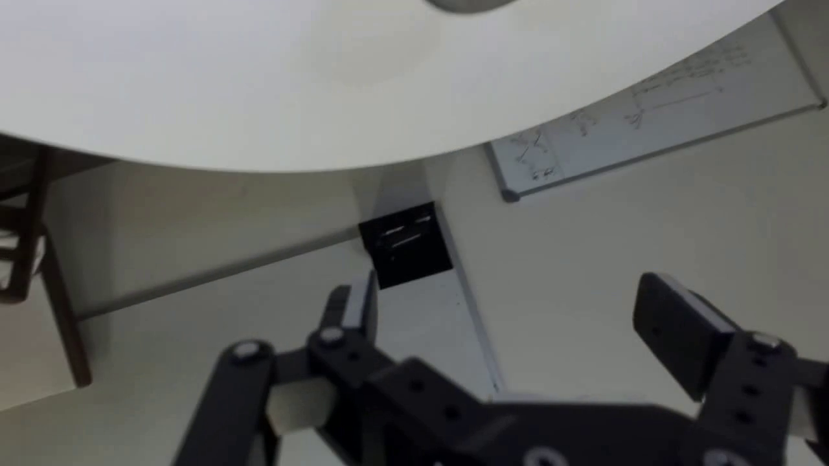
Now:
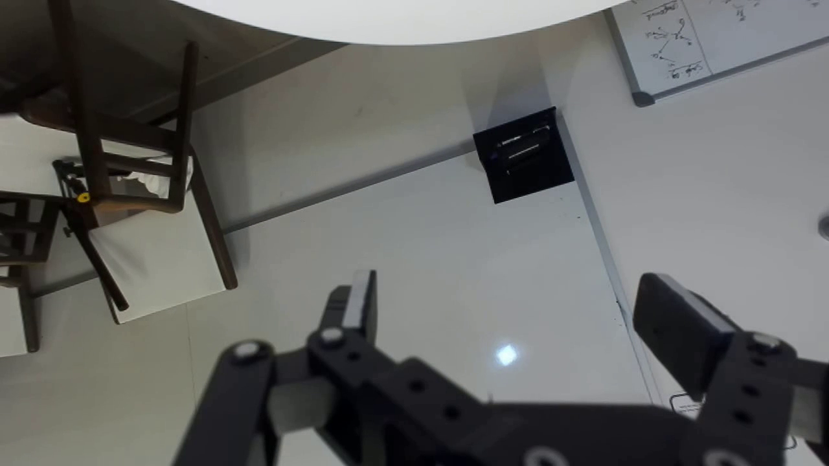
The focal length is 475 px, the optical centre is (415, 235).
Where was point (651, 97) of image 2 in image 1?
[517, 195]
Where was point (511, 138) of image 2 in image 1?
[395, 228]
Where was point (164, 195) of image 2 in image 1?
[4, 284]
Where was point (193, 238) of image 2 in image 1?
[38, 328]
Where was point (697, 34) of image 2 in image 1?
[552, 144]
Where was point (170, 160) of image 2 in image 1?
[14, 242]
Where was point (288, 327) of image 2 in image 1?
[151, 427]
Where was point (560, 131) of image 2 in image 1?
[439, 222]
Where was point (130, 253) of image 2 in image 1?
out of view
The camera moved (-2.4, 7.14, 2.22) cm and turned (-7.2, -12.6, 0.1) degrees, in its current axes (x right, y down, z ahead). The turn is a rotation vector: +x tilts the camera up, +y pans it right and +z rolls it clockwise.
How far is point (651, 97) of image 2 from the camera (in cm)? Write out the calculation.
Match in image 1: (517, 195)
Lens distortion: small
With the camera's turn undone = (517, 195) rotated by (7.2, 12.6, -0.1) degrees = (637, 128)
Disparity in y = 128 - 97 = 31 px
Pixels from centre = 128 - 235 = -107 px
Depth = (focal length * move down - pixels from centre * move ahead) / disparity = (475 * 7.14 - (-107) * 2.22) / 31 = (3391.5 - (-237.54)) / 31 = 3629.04 / 31 = 117.1 cm
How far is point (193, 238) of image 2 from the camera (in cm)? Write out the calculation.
Match in image 1: (38, 328)
Lens distortion: small
With the camera's turn undone = (38, 328) rotated by (7.2, 12.6, -0.1) degrees = (189, 260)
Disparity in y = 260 - 238 = 22 px
Pixels from centre = 260 - 235 = 25 px
Depth = (focal length * move down - pixels from centre * move ahead) / disparity = (475 * 7.14 - 25 * 2.22) / 22 = (3391.5 - 55.5) / 22 = 3336 / 22 = 151.6 cm
